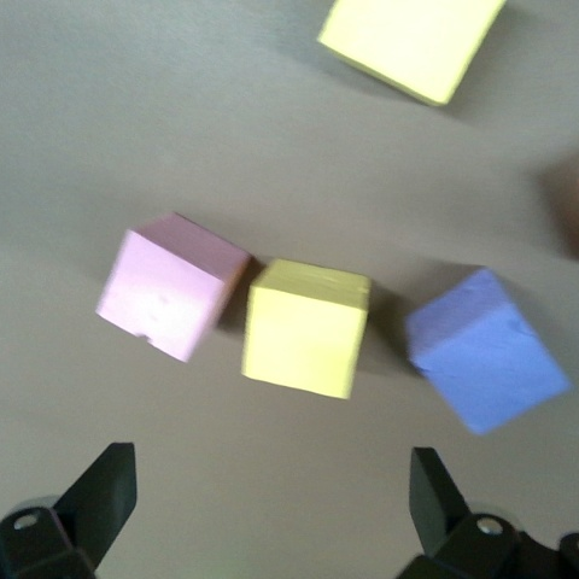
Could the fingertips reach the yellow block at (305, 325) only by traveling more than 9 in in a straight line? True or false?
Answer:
False.
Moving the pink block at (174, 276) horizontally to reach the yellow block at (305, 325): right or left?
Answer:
Right.
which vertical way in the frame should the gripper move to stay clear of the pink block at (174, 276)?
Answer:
Down.
